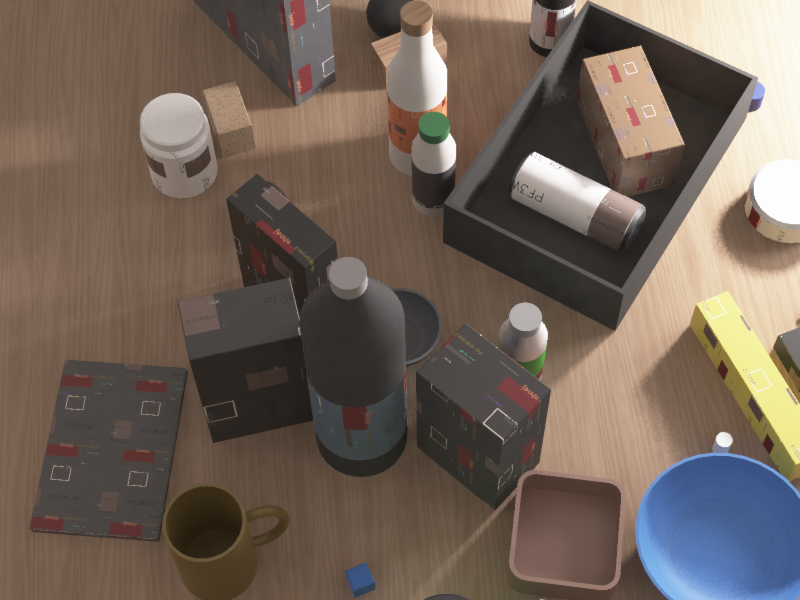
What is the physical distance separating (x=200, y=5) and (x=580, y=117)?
446 millimetres

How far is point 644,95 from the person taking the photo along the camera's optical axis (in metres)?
1.61

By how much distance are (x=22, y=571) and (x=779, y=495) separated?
0.70 metres

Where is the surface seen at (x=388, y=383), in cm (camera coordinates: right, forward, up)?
(-1.0, 134.0, -7.1)

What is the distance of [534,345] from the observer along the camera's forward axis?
1455 mm

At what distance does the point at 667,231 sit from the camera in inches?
61.37

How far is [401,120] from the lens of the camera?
5.168 ft

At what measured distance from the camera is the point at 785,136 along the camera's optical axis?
167.4cm

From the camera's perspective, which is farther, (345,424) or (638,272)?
(638,272)

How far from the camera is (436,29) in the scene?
1701mm

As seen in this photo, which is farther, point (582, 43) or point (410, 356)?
point (582, 43)

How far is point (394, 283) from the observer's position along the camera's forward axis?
1.59m

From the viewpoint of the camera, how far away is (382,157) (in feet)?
5.47

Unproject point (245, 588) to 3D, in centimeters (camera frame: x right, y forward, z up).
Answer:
(-14.1, 143.5, -26.4)

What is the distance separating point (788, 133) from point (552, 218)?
0.28 m

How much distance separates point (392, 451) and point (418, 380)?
12.1 centimetres

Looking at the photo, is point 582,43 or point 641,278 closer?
point 641,278
